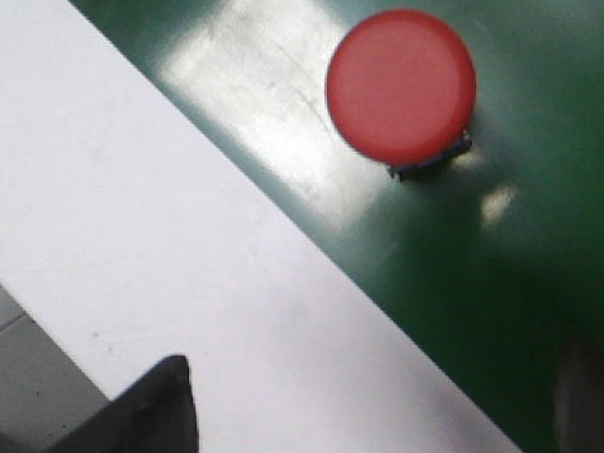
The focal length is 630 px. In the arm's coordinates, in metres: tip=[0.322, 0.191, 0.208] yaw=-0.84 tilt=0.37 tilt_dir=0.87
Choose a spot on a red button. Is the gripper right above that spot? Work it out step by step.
Red button: at (400, 89)
Where the gripper would land: (399, 312)
Offset right in the image ~ 0.004 m
Offset up in the image ~ 0.061 m
Image right, in the arm's axes = (cos(yaw), sin(yaw)) = (cos(-0.84), sin(-0.84)) = (0.667, -0.745)
Image up, in the arm's axes = (-sin(yaw), cos(yaw)) = (0.745, 0.667)
Move = offset right * image right + offset up * image up = 0.004 * (0.667, -0.745) + 0.061 * (0.745, 0.667) = (0.048, 0.038) m
New position = tip + move = (0.322, 0.191) + (0.048, 0.038) = (0.370, 0.229) m
Length of the move = sqrt(0.048**2 + 0.038**2) = 0.061 m
Lined up (within 0.02 m)? 0.061 >= 0.02, so no
